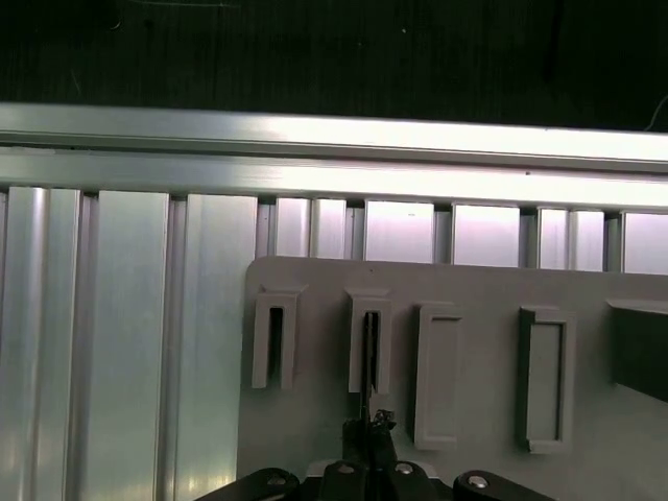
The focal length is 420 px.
Say the depth of point (21,82).
1. 56.2 inches
2. 37.9 inches
3. 83.4 inches

2

Let me know the depth of point (148,399).
1. 7.1 inches
2. 5.0 inches

1

how far away is point (406,214) from the camera in this shot
1. 10.4 inches
2. 7.3 inches

2

how far is point (411,58) from point (270,217) in real life
1. 24.3 inches
2. 88.5 inches
3. 57.6 inches
4. 37.4 inches

4

Checking: how far is point (411,58) from my camera right now?
1. 23.3 inches
2. 39.0 inches
3. 65.1 inches

2

Depth estimate for point (528,116), please.
1. 113.8 inches
2. 39.5 inches
3. 67.0 inches
4. 23.2 inches

2

Where along the depth axis is point (549,477), counting from the camera?
1. 2.7 inches
2. 7.1 inches
3. 4.4 inches

2

